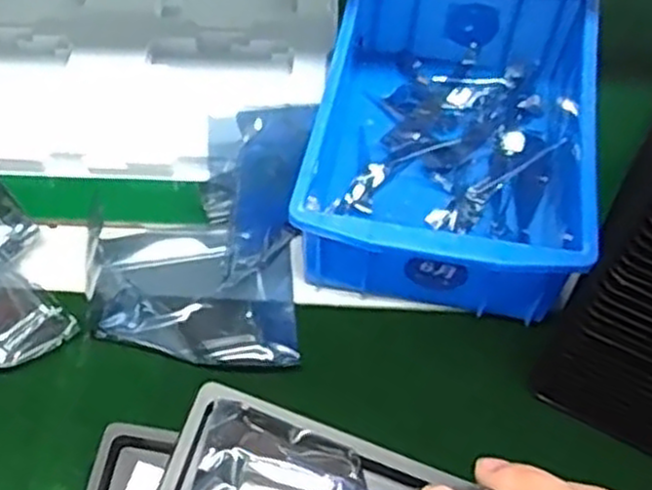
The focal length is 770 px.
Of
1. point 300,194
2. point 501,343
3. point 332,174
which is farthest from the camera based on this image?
point 332,174

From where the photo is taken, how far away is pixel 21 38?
0.488m

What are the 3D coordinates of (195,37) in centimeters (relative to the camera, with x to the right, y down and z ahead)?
(-8.3, -13.1, 49.3)

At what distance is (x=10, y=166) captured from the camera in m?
0.433

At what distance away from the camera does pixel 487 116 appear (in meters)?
0.459

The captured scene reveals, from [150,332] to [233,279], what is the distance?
0.051m

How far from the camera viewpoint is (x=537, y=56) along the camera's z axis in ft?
1.541

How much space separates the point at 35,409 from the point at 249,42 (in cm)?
26.1

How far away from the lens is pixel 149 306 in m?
0.382

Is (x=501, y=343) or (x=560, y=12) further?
(x=560, y=12)

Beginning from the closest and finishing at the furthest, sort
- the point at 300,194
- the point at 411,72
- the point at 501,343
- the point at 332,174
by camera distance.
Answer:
the point at 300,194 → the point at 501,343 → the point at 332,174 → the point at 411,72

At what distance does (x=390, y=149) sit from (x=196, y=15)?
0.171 meters

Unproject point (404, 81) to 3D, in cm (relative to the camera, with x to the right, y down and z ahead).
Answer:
(4.7, -9.7, 47.6)

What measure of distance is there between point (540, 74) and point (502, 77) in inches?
0.83

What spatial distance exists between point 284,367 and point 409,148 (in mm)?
150

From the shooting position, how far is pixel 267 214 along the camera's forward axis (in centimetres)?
40.5

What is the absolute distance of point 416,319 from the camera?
1.285 feet

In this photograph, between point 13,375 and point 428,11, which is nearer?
point 13,375

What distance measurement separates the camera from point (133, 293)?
0.386 metres

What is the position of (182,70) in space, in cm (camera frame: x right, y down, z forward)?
(-9.0, -10.9, 48.6)

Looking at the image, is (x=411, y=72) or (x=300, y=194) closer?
(x=300, y=194)

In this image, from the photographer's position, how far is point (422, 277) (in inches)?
14.65

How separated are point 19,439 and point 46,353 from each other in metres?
0.044
